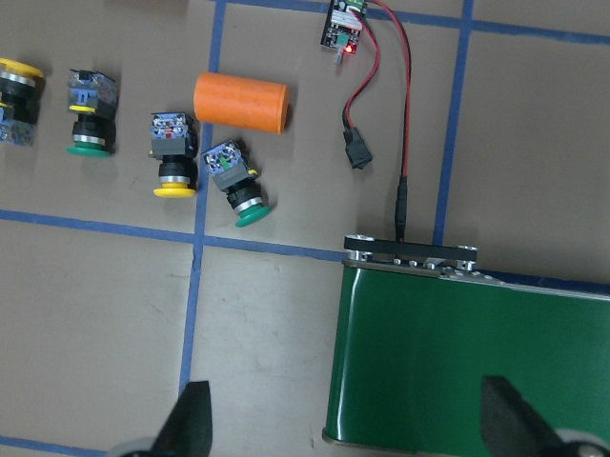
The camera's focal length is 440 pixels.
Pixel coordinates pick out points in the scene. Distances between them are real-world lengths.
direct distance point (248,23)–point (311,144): 133 mm.
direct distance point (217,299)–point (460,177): 272 mm.
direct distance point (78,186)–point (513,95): 441 mm.
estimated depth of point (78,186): 449 mm.
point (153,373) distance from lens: 457 mm.
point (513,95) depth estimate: 429 mm.
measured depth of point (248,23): 433 mm.
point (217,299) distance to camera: 451 mm.
